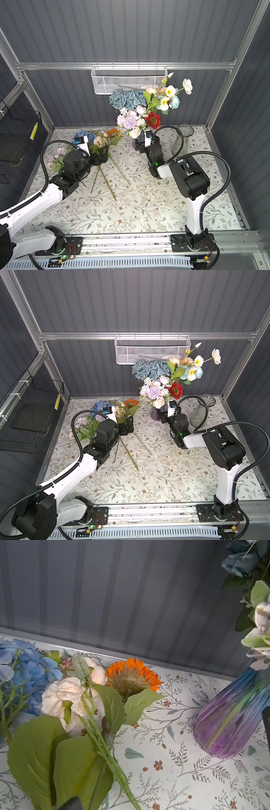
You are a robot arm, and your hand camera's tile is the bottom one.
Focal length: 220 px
checking depth order, the leaves at (31, 758) or the point at (228, 645) nearer the camera?
Options: the point at (228, 645) | the leaves at (31, 758)
the leaves at (31, 758)
checking depth order, the loose flowers at (67, 698) or the point at (69, 651) nearer the camera?
Options: the loose flowers at (67, 698) | the point at (69, 651)
the loose flowers at (67, 698)
i need the depth for the point at (162, 546)
Options: 40.3 centimetres | 67.7 centimetres
40.3 centimetres
In three-dimensional space, how far apart are the leaves at (31, 758) and the loose flowers at (67, 698)?
Options: 16.2 centimetres | 4.3 centimetres | 8.3 centimetres
8.3 centimetres
Quick one: depth of the point at (122, 688)?
Options: 40.1 centimetres | 67.8 centimetres
40.1 centimetres
At what distance from the camera does the point at (93, 574) appear?
Options: 21.3 centimetres | 44.4 centimetres
44.4 centimetres
Estimate how far from the lens the point at (187, 585) is.
Options: 44.7 centimetres | 23.4 centimetres | 85.3 centimetres
44.7 centimetres
